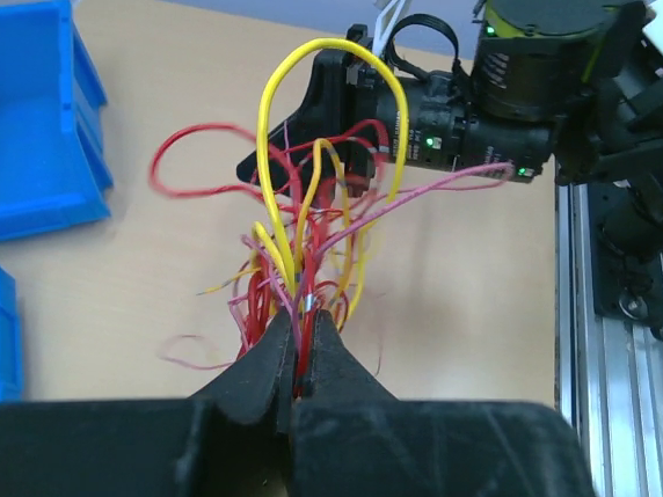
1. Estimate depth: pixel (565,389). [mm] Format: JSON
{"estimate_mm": 421}
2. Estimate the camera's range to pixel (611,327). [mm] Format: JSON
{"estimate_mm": 452}
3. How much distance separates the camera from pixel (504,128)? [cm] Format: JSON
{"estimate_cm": 26.7}
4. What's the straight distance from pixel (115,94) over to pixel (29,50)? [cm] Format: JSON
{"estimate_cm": 9.8}
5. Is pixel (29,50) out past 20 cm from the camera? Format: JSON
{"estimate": true}
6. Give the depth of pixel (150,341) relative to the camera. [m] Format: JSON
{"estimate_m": 0.419}
